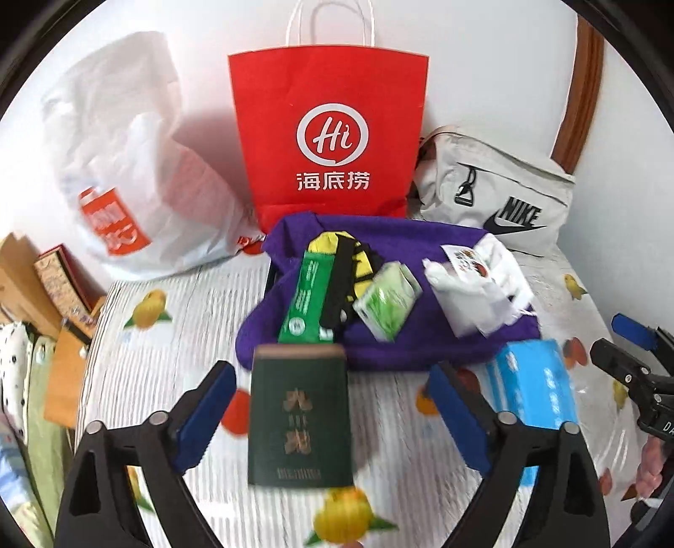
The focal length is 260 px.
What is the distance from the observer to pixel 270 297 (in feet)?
0.91

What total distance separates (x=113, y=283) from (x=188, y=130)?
283 millimetres

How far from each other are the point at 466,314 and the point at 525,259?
0.25 metres

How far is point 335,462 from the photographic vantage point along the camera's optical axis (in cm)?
15.8

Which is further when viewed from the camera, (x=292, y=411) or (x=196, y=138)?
(x=196, y=138)

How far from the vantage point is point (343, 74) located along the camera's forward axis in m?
0.21

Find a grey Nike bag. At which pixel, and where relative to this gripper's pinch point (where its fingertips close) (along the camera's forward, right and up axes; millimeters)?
[497,198], offset (200, 262, 185)

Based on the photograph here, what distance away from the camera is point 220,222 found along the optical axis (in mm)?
317

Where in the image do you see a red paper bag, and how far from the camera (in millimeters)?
[329,139], 273 millimeters

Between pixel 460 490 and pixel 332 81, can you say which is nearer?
pixel 460 490

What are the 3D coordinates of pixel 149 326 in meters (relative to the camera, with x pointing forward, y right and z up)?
(0.282, -0.246, -0.044)

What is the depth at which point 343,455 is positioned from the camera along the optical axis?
16.2 cm

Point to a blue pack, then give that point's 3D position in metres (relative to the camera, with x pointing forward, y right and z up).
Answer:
[531,380], at (0.194, 0.201, -0.088)

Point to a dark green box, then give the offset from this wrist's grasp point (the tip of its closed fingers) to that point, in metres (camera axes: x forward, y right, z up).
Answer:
(301, 417), offset (0.046, -0.023, -0.058)

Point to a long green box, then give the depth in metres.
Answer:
(306,295), 0.288 metres

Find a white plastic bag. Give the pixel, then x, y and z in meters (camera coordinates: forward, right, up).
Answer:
[139, 177], at (0.186, -0.193, 0.115)

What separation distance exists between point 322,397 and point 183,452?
13.7cm

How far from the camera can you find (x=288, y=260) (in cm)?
31.5

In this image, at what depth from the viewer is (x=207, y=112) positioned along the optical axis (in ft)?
0.98

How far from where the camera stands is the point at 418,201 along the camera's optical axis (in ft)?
1.45

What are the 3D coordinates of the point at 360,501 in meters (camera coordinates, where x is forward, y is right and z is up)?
(0.182, 0.025, -0.193)

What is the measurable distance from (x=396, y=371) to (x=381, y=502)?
140mm
